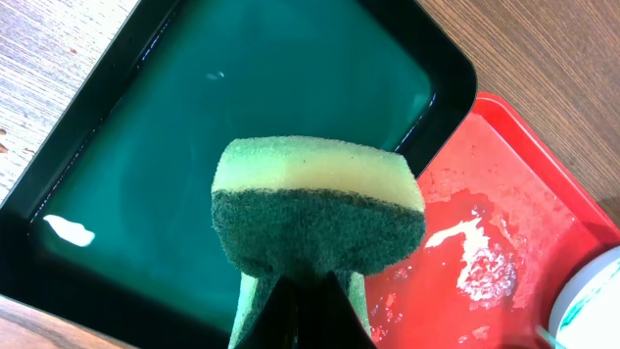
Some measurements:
Say whether pixel (x=500, y=20) sits closer to the lens than pixel (x=255, y=236) does. Reply YES or NO.
NO
Checking: how far is pixel (x=231, y=230) from my camera right now?
81 millimeters
Next: depth of pixel (x=592, y=287) minus depth of pixel (x=584, y=78).
48 millimeters
Please compute the straight-line distance between pixel (x=196, y=293) and pixel (x=255, y=236).
184 millimeters
What's the straight distance from pixel (x=584, y=78) over to pixel (x=231, y=230)?
336 millimeters
